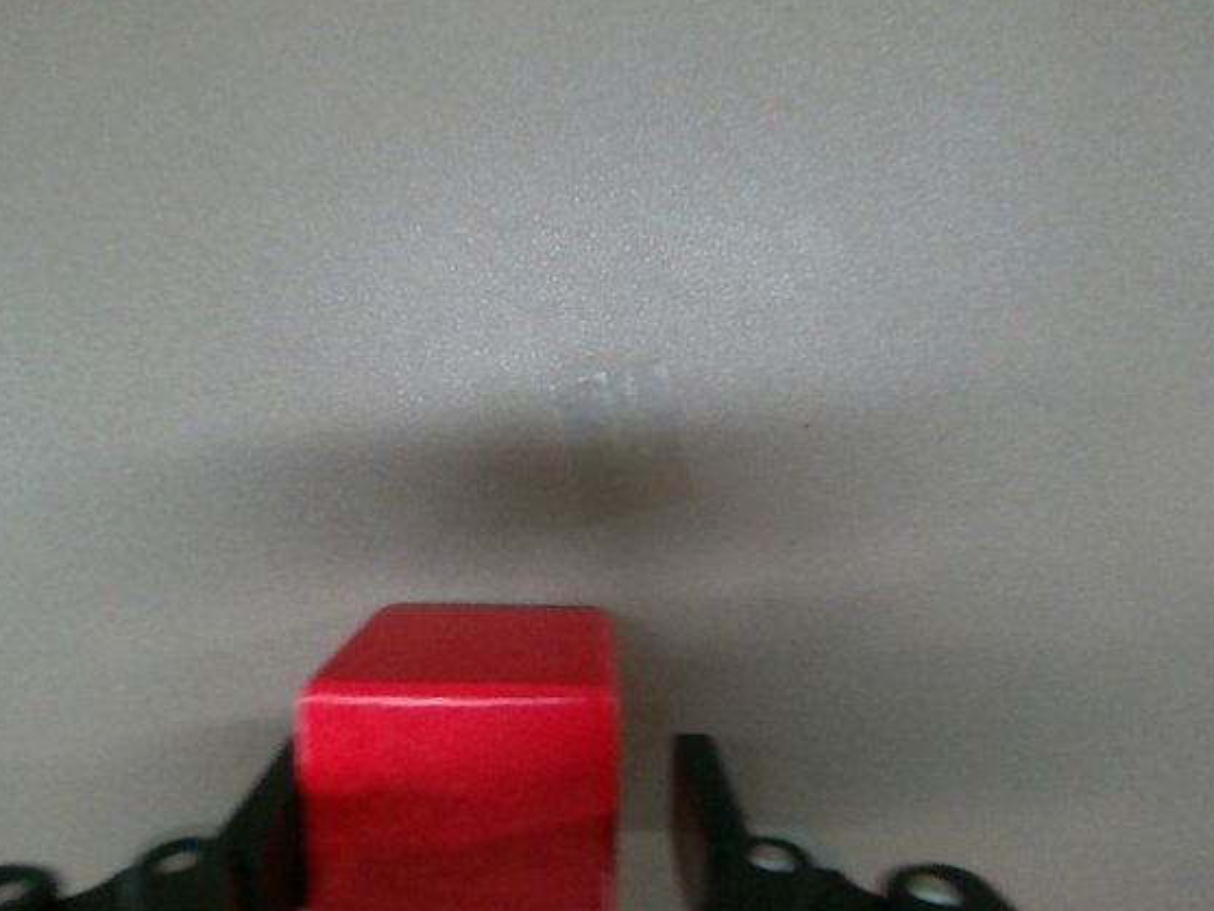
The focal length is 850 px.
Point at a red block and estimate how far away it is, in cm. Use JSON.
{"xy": [456, 733], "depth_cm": 13.0}
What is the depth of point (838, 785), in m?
0.174
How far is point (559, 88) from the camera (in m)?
0.165
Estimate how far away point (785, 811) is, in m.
0.175
